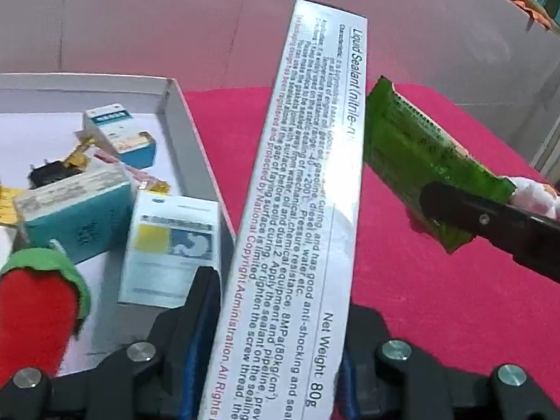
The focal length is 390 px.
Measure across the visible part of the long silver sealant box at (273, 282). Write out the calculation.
True size ≈ 2.8 cm
Edges: (229, 274), (348, 298)
Size in the image = √((348 − 229)² + (298 − 274)²) = 121 px
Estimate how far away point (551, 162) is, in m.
1.73
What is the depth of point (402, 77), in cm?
66.9
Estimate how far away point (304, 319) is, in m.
0.08
